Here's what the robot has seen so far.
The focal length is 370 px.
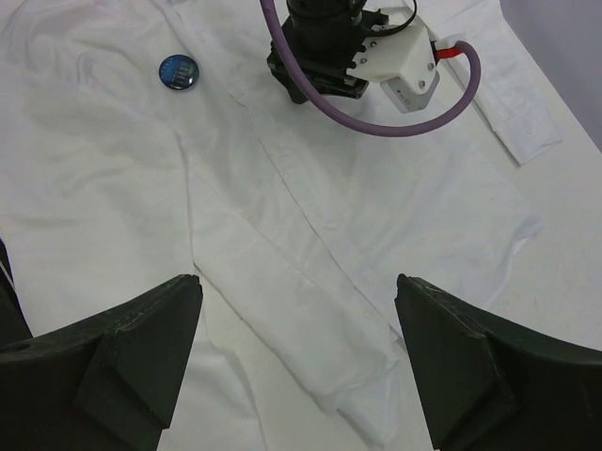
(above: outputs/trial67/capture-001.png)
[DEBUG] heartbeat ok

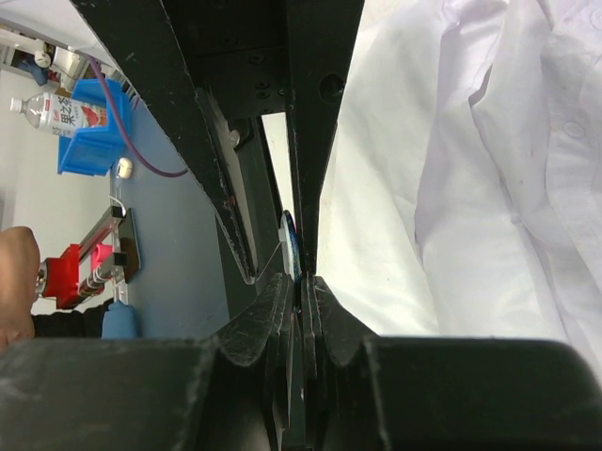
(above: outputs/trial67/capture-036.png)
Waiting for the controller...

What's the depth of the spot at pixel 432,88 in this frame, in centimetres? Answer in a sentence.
The spot at pixel 432,88 has a depth from the camera of 25.9 cm.
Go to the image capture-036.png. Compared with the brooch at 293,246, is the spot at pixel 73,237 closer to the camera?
No
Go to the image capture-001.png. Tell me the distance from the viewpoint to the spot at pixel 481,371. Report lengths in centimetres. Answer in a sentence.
The spot at pixel 481,371 has a depth from the camera of 8.4 cm.
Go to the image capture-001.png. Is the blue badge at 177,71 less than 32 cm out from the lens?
No
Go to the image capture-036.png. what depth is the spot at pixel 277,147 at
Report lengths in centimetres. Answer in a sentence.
The camera sees the spot at pixel 277,147 at a depth of 51.0 cm.
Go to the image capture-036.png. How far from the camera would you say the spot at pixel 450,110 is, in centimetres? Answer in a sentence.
The spot at pixel 450,110 lies at roughly 25.5 cm from the camera.
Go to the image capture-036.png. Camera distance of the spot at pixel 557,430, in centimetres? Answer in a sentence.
The spot at pixel 557,430 is at a depth of 2.9 cm.
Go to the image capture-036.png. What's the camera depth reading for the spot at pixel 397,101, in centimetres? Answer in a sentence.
Looking through the camera, the spot at pixel 397,101 is about 29.4 cm away.
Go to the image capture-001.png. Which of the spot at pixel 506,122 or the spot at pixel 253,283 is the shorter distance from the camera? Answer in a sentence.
The nearer to the camera, of the spot at pixel 506,122 and the spot at pixel 253,283, is the spot at pixel 253,283.
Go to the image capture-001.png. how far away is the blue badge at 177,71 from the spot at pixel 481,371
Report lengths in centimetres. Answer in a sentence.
The actual distance between the spot at pixel 481,371 and the blue badge at 177,71 is close to 42.5 cm.
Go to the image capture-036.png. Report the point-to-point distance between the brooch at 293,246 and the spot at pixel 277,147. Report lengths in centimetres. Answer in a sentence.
The segment joining the brooch at 293,246 and the spot at pixel 277,147 has a length of 38.2 cm.
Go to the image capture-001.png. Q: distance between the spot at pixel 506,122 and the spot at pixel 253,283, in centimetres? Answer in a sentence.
The distance from the spot at pixel 506,122 to the spot at pixel 253,283 is 40.8 cm.
